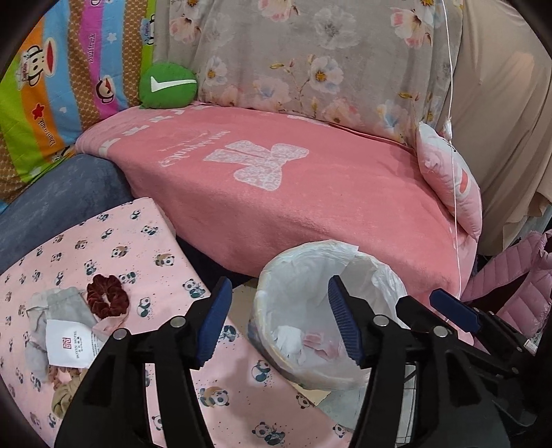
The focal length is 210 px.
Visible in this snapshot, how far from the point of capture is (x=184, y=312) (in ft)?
0.82

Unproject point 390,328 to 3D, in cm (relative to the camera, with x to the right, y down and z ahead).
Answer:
(4.4, 4.2, 7.1)

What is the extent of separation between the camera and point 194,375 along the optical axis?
0.624 ft

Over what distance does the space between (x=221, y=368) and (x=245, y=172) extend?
14.86 inches

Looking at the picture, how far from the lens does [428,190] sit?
56.2 centimetres

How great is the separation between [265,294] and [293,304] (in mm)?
190

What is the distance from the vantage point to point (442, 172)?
466 mm

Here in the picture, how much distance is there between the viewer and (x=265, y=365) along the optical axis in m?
0.22

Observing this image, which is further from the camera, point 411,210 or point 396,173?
point 396,173

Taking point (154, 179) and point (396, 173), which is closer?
point (154, 179)

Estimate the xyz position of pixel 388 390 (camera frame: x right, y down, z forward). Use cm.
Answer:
(3.3, 5.0, 4.4)

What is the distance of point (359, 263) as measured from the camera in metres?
0.36

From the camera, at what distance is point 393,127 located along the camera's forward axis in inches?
29.71

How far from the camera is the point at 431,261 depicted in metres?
0.35

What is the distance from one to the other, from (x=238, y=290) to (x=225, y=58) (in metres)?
1.03

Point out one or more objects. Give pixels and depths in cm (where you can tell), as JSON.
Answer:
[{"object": "paper slip", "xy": [71, 345]}, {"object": "panda-cloth stool", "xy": [114, 241], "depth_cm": 31.1}]

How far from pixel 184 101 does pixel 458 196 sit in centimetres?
130.7

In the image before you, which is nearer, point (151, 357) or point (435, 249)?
point (151, 357)
